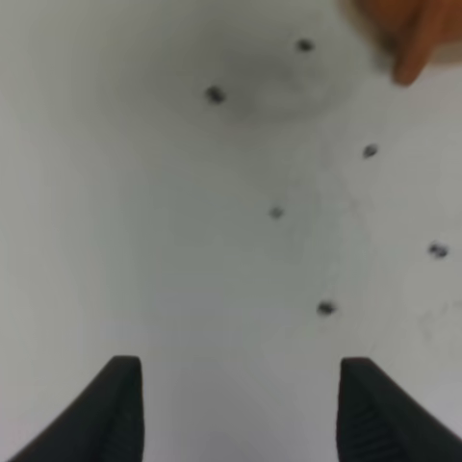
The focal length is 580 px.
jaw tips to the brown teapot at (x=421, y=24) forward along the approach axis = 8.2 inches
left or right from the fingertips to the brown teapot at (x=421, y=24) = right
